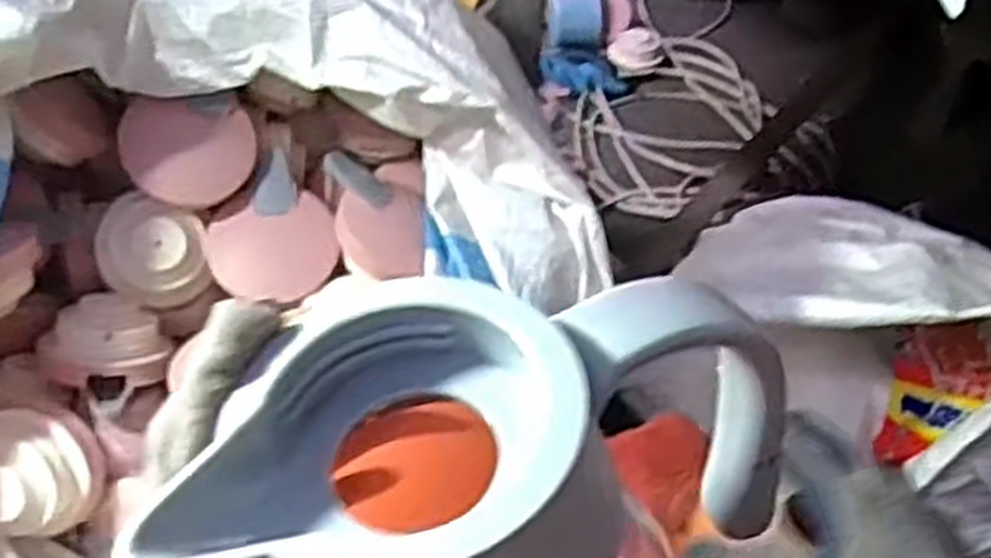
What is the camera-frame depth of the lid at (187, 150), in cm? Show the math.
Edges: (117, 150), (257, 150)
Physical size across the view ≈ 9.3 cm
Size in pixels = 257 - 117 = 140 px
Focal length ≈ 1030 px
Depth = focal length · physical size / size in pixels = 1030 · 9.3 / 140 = 68.4 cm
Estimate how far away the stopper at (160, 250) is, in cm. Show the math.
Edges: (94, 251), (203, 251)
Physical size across the view ≈ 7.4 cm
Size in pixels = 203 - 94 = 109 px
Depth = focal length · physical size / size in pixels = 1030 · 7.4 / 109 = 69.9 cm
